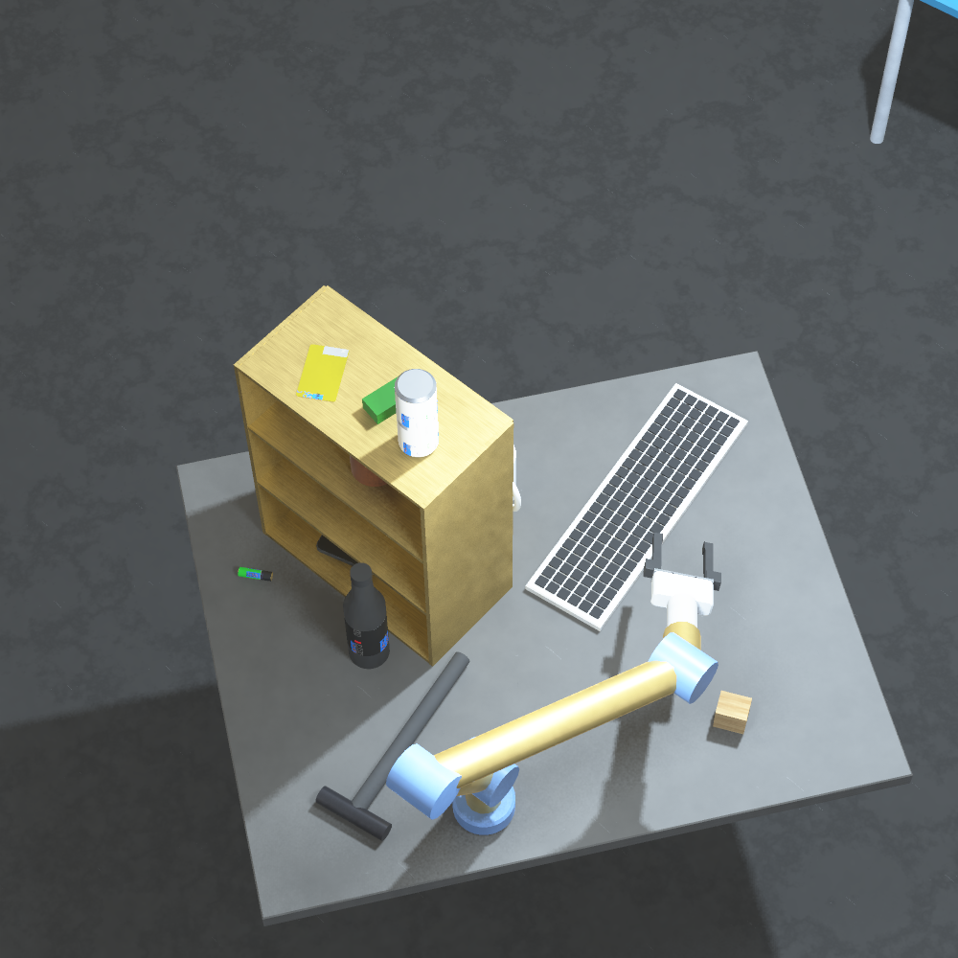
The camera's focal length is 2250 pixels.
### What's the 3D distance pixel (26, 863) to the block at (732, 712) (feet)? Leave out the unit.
4

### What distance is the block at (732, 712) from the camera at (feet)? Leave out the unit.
10

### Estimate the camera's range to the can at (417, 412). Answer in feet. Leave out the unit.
9

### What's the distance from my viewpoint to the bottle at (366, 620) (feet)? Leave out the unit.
10

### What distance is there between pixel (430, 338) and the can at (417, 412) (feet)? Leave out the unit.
5

